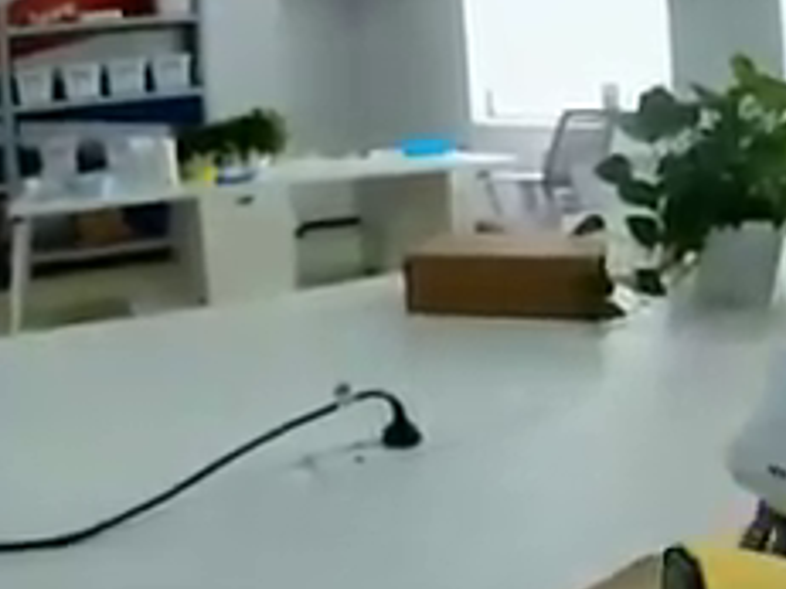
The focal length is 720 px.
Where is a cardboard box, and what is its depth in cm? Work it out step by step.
Position in the image: (471, 274)
Edge pixels: (406, 275), (607, 275)
Apparent size = 607 − 406 = 201 px
Real size ≈ 28.3 cm
Distance = focal length × real size ÷ apparent size = 720 × 28.3 ÷ 201 = 101.4 cm
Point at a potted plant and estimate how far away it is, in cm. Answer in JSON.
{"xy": [736, 165], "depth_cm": 88.2}
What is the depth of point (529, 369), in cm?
77.5
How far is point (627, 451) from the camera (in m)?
0.566
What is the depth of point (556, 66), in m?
3.976
